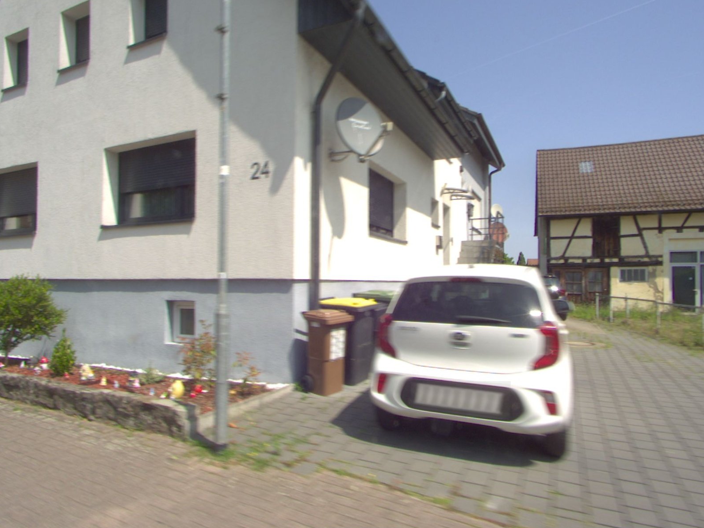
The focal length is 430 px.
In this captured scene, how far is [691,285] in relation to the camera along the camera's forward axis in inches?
754

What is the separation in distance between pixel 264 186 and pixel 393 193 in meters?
4.12

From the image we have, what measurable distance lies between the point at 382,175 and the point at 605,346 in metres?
5.29

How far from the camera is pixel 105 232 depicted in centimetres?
688

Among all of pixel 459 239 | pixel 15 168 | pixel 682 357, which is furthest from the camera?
pixel 459 239

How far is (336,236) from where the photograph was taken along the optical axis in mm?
6217

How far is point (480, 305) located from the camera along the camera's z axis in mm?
3428

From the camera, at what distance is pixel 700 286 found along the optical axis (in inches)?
744

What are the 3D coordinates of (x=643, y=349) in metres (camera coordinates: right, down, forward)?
(5.64, 1.59, 8.38)

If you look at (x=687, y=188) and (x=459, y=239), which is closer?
(x=459, y=239)

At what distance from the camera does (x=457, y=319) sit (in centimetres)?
339

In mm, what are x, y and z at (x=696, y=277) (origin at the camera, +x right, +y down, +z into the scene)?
(15162, 592, 19089)

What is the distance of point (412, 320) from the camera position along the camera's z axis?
349 cm

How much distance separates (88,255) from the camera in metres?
7.06

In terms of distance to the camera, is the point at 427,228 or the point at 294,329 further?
the point at 427,228

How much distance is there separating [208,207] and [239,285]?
3.78 feet

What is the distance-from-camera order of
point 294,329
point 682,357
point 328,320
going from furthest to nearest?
point 682,357, point 294,329, point 328,320

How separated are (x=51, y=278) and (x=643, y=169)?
24.7m

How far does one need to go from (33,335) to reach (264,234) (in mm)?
4250

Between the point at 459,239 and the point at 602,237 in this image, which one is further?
the point at 602,237

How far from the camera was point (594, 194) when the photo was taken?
21.3 m

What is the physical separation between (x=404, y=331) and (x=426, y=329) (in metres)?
0.18

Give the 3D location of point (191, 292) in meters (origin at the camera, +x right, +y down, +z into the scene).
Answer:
(-2.24, 0.39, 6.03)
